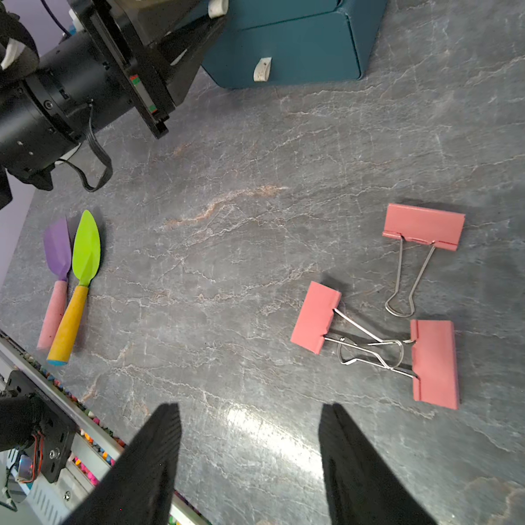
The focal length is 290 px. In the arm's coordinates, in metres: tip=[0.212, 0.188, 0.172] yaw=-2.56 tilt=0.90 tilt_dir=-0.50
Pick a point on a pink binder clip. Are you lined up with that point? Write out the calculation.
Pink binder clip: at (415, 225)
Going straight down, the gripper lands at: (353, 384)
Gap right in the image ≈ 0.058 m
Gap up in the image ≈ 0.109 m
Image right, in the arm's axes = (cos(yaw), sin(yaw)) = (cos(-2.56), sin(-2.56)) = (-0.836, -0.549)
Image up, in the arm's axes = (-sin(yaw), cos(yaw)) = (0.549, -0.836)
Move = gap right × image right + gap up × image up = 0.058 × (-0.836, -0.549) + 0.109 × (0.549, -0.836) = (0.011, -0.123) m
New position = tip + move = (0.212, 0.188) + (0.011, -0.123) = (0.223, 0.065) m
Length of the move = √(0.011² + (-0.123)²) = 0.123 m
Lined up (within 0.02 m)? 0.123 ≥ 0.02, so no
